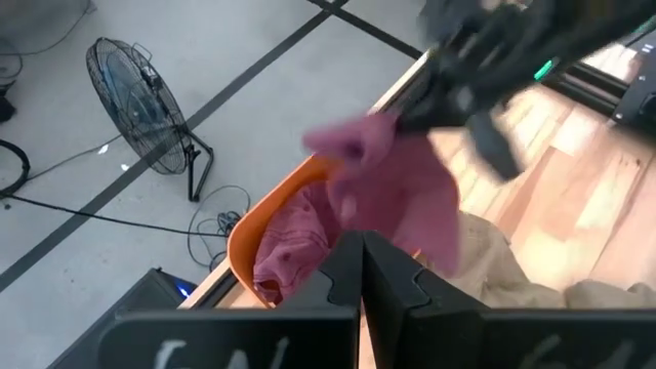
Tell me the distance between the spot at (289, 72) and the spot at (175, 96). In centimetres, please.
They're about 58.2 cm apart.
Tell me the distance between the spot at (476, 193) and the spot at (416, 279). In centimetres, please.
They're about 51.6 cm apart.
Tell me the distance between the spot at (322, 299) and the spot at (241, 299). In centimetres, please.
They're about 45.8 cm apart.
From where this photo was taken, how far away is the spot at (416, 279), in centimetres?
Roughly 7.0 cm.
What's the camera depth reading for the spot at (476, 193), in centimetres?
It's roughly 53.8 cm from the lens.
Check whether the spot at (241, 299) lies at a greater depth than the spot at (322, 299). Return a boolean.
true
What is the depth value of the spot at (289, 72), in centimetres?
Depth: 171.0 cm.
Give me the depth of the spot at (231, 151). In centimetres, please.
I'd say 150.6 cm.
